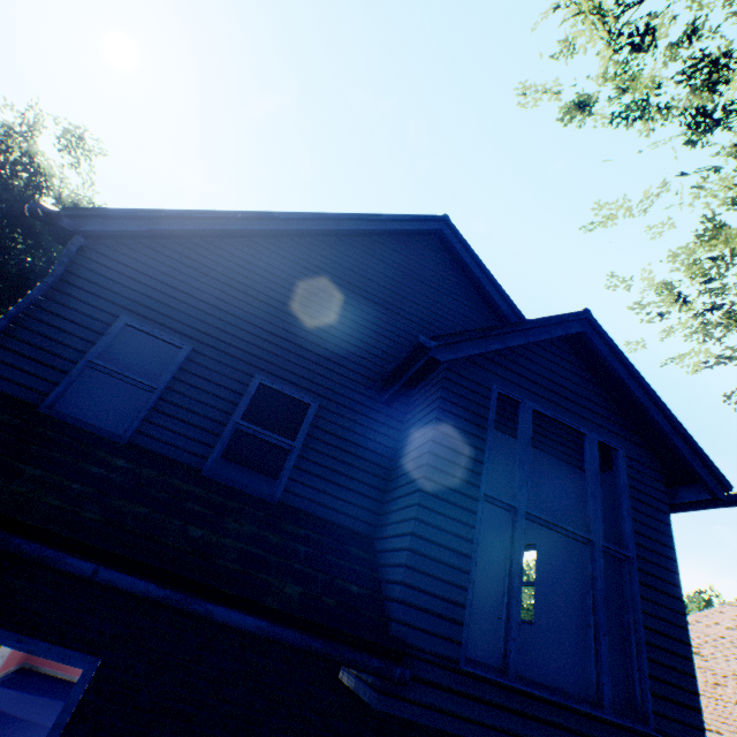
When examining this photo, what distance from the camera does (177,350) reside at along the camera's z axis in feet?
34.9

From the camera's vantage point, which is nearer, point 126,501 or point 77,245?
point 126,501

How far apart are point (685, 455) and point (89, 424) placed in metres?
8.36

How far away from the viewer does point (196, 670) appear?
386 cm

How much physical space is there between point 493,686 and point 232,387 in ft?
15.3

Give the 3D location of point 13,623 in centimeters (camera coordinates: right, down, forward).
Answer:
(-342, 246, 355)

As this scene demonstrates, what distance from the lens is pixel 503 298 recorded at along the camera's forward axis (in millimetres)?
7758

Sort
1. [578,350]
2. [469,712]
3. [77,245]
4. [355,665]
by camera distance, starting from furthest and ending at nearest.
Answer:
[578,350], [77,245], [469,712], [355,665]

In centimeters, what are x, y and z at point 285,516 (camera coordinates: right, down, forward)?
(-105, 187, 466)

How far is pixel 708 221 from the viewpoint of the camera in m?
10.1

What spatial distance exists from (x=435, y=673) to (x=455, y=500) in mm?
1687

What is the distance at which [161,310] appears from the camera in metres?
5.48

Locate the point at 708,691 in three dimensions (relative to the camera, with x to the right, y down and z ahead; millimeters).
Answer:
(9285, 8814, 10055)

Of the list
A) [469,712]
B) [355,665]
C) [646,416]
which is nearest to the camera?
[355,665]

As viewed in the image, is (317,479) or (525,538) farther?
(525,538)

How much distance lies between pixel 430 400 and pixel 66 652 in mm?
4839

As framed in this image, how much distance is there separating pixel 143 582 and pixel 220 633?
1.70 meters

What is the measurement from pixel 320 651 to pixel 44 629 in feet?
9.23

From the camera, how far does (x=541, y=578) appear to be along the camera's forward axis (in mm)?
7750

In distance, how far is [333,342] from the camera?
630 centimetres

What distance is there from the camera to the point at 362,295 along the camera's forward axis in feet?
23.0

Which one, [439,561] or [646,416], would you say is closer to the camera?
[439,561]

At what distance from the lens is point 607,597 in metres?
5.80
